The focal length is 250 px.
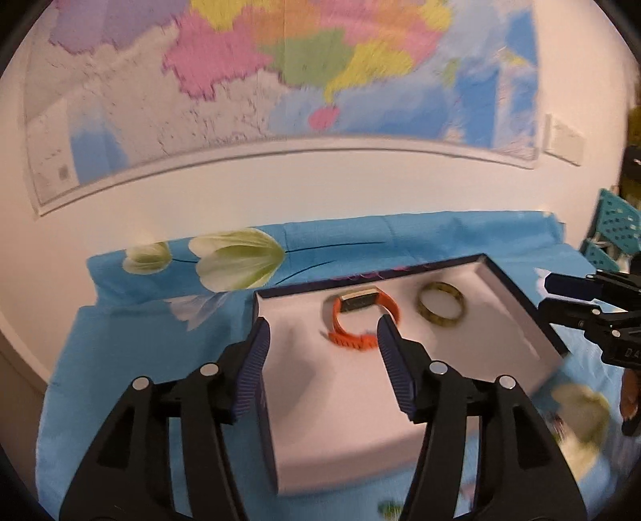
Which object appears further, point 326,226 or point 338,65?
point 326,226

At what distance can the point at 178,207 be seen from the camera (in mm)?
273

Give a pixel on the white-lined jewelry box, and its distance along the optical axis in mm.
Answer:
(333, 421), 159 mm

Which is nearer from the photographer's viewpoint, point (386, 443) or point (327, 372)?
point (386, 443)

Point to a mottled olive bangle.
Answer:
(441, 309)

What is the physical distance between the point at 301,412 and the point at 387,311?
13.4 cm

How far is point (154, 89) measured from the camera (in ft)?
0.594

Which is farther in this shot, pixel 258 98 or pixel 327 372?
pixel 258 98

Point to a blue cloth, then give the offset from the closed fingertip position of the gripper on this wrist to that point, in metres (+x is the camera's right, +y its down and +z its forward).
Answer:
(132, 361), offset (-0.196, 0.072, 0.051)

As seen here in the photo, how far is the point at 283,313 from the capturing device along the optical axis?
0.245m

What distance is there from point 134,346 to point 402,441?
274 mm

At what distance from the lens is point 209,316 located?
0.239m

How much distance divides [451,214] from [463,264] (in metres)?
0.100

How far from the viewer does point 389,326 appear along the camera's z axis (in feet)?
0.347

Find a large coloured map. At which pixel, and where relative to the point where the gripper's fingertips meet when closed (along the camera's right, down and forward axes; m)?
(281, 72), offset (-0.045, -0.235, 0.078)

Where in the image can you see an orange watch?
(363,319)

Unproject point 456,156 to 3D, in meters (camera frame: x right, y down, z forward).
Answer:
(0.197, -0.150, 0.301)

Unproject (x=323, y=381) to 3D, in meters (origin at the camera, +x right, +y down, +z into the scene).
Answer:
(0.001, 0.103, 0.187)

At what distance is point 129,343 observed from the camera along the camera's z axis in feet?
0.650

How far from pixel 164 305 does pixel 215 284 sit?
0.080m

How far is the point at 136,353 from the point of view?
0.190 m

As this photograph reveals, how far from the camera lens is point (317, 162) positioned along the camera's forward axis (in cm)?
27.9
